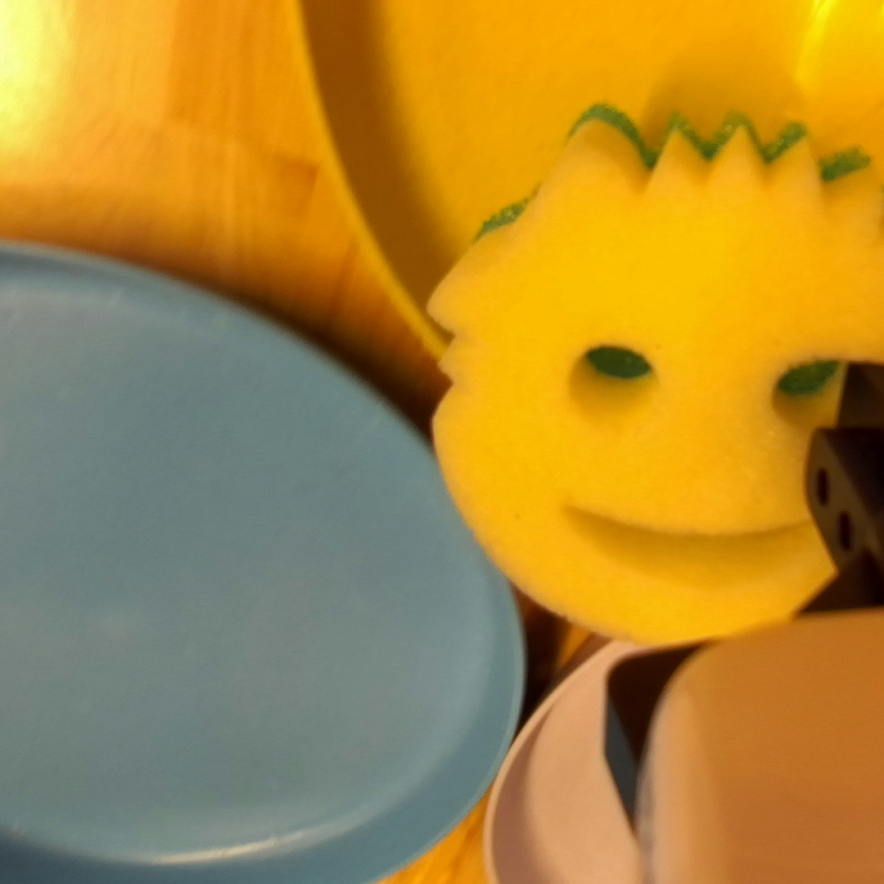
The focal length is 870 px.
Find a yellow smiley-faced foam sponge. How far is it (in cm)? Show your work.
Location: (640, 459)
Opposite edges: (528, 592), (816, 156)
Apparent size = √((816 - 528)² + (592 - 156)²) = 523 px
Real size ≈ 9.3 cm
Distance from the camera = focal length · real size / apparent size = 870 · 9.3 / 523 = 15.5 cm
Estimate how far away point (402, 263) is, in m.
0.195
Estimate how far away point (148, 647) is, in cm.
27.3
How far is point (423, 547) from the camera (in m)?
0.255
